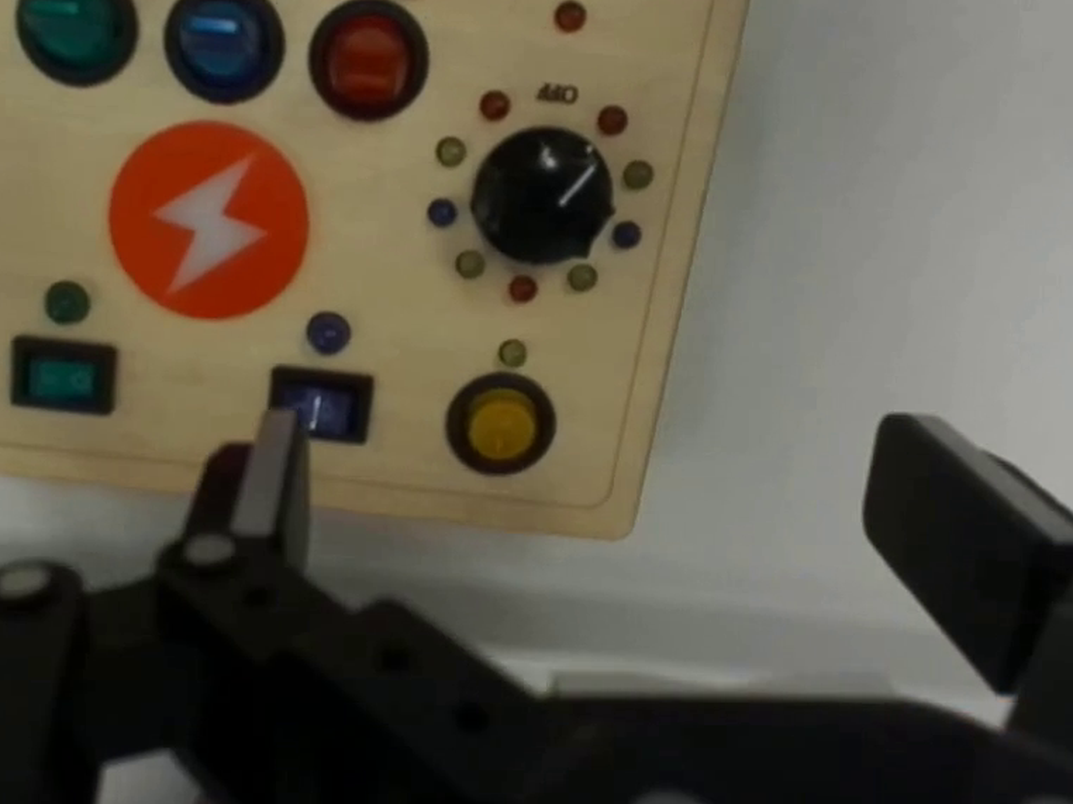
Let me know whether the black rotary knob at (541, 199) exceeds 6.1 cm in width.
No.
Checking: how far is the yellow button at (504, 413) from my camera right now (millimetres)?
208
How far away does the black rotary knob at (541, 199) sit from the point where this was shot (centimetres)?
18.5
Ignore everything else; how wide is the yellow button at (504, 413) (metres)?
0.014
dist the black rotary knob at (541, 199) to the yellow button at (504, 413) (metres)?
0.046
